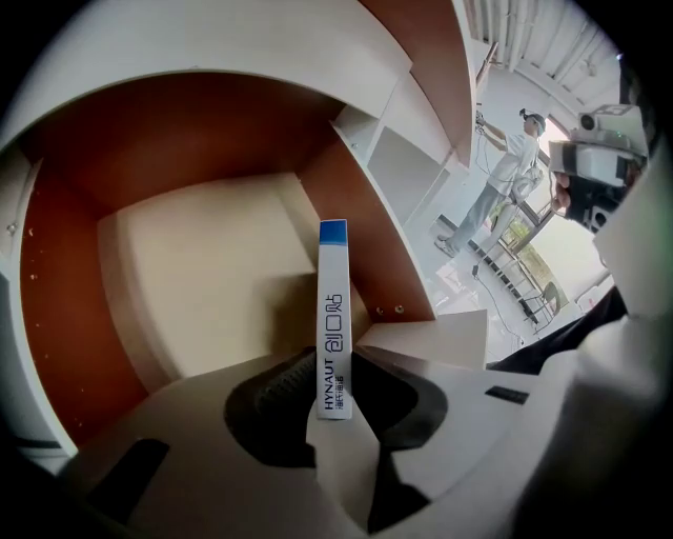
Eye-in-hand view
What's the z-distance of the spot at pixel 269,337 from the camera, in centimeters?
The depth of the spot at pixel 269,337 is 15.1 cm.
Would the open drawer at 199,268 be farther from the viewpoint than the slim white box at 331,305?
Yes
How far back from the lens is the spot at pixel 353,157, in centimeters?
The range from the camera to the spot at pixel 353,157 is 15.3 cm.
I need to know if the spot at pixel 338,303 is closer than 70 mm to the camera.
No
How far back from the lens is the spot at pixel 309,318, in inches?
The spot at pixel 309,318 appears at a camera distance of 7.2 in.
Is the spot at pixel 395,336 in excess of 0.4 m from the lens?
No
